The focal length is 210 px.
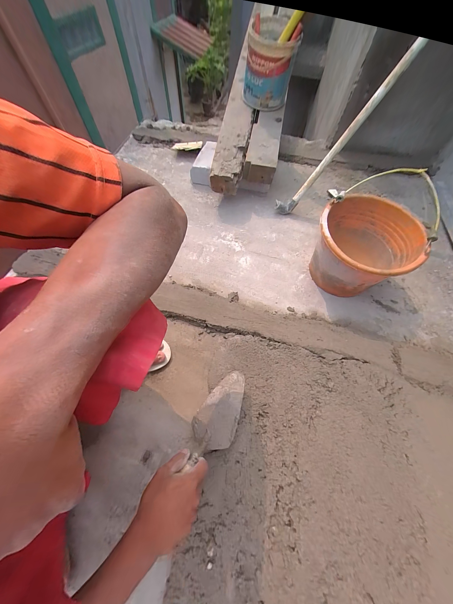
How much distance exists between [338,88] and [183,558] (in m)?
1.970

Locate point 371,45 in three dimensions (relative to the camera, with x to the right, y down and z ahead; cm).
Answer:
(53.8, -95.0, 78.3)

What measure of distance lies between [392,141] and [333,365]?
1.146 meters

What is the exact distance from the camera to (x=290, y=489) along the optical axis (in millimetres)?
415

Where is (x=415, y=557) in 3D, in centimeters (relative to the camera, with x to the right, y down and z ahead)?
(32.8, 44.5, 36.7)

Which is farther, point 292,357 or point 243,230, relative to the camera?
point 243,230

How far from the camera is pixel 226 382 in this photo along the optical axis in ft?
1.533

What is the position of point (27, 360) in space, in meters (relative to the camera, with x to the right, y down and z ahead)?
(-0.101, 0.030, 0.107)

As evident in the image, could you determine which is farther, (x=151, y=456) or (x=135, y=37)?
(x=135, y=37)

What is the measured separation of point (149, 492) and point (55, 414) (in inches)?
11.84

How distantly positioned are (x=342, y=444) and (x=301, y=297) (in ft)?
1.259

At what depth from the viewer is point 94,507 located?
41.5 centimetres

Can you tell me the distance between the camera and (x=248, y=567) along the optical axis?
36.8 centimetres

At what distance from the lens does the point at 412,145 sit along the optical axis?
39.90 inches

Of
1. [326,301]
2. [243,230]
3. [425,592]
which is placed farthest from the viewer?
[243,230]

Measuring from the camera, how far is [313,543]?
378mm

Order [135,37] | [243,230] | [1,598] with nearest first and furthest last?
[1,598] < [243,230] < [135,37]

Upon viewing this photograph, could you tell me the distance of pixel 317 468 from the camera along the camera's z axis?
1.425 ft

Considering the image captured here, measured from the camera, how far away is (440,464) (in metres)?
0.439

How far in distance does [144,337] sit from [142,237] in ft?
0.297

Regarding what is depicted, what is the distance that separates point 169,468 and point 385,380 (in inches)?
20.50

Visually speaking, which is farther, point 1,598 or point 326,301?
point 326,301

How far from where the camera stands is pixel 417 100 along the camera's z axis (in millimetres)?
829
